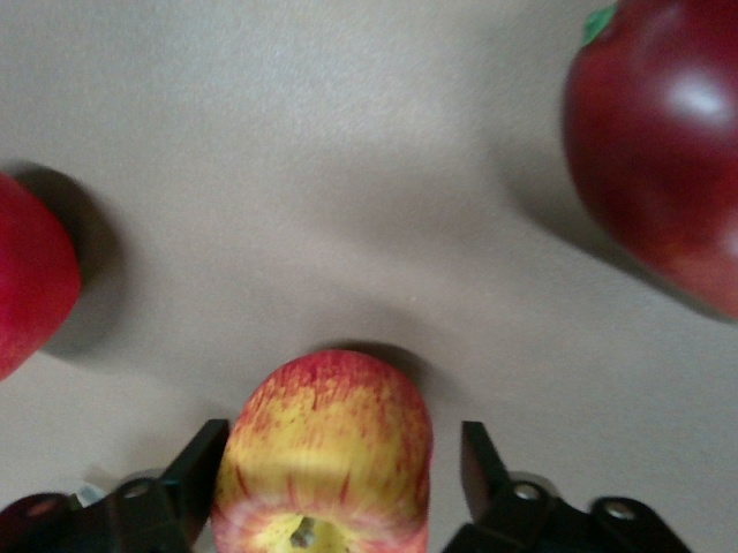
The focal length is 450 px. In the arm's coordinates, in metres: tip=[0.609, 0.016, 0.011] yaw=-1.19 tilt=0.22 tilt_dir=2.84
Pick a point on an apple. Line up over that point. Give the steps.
Apple: pixel (324, 472)
Spot straight below the gripper: (344, 450)
Error right in the image ≈ 0.005 m, after correcting for the viewing angle (in raw pixels, the point is left of the landing spot)
Error up in the image ≈ 0.026 m, after correcting for the viewing angle (in raw pixels, the point is below the landing spot)
Image right, in the arm's axes = (cos(yaw), sin(yaw)) = (cos(-1.19), sin(-1.19)) = (0.372, -0.928)
Image up, in the arm's axes = (-sin(yaw), cos(yaw)) = (0.928, 0.372)
Move = error right × image right + error up × image up = 0.005 × (0.372, -0.928) + 0.026 × (0.928, 0.372) = (0.026, 0.005) m
Goal = tip + move = (0.609, 0.016) + (0.026, 0.005) = (0.635, 0.021) m
Length of the move = √(0.026² + 0.005²) = 0.026 m
Lined up before moving (within 0.02 m)? 0.026 ≥ 0.02, so no
